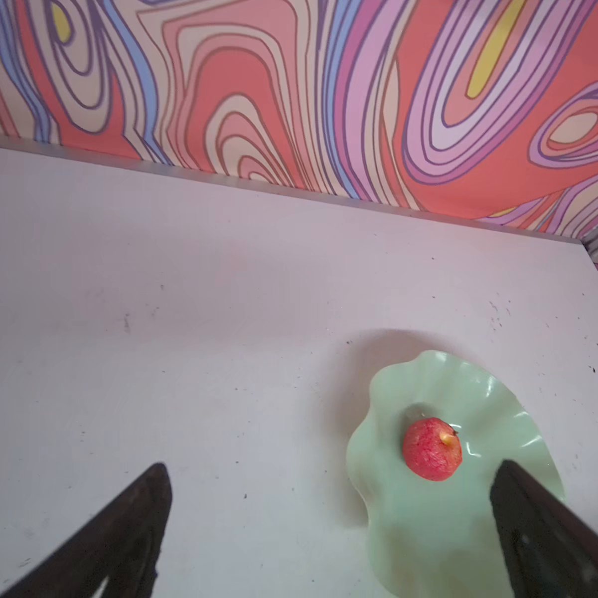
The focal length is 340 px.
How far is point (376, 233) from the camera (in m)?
0.521
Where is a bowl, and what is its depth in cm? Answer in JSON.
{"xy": [434, 553], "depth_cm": 32.4}
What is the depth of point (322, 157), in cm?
50.4
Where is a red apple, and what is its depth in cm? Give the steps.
Pixel: (431, 441)
Edges: (411, 470), (452, 429)
Apparent size = √((452 - 411)² + (470 - 429)²) = 58 px
Real size ≈ 5.8 cm
Depth = focal length × real size / apparent size = 340 × 5.8 / 58 = 34.0 cm
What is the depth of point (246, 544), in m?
0.288
